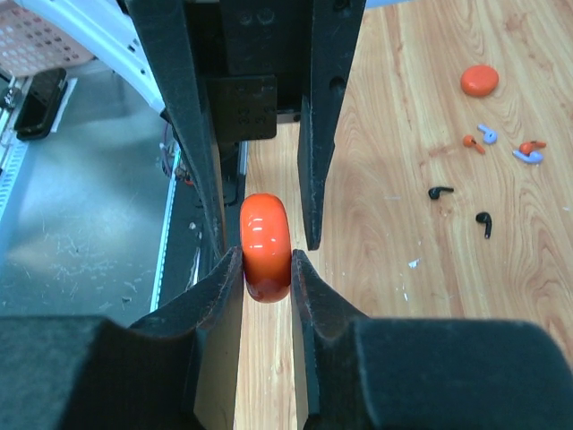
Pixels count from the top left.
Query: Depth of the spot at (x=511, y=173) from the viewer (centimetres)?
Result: 44.7 cm
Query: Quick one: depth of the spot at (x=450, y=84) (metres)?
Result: 0.524 m
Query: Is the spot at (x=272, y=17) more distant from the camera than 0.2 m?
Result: no
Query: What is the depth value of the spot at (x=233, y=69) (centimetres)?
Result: 17.3 cm
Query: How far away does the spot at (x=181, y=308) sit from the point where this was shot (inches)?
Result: 3.3 in
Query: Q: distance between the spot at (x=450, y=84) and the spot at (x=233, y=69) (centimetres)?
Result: 46.4 cm
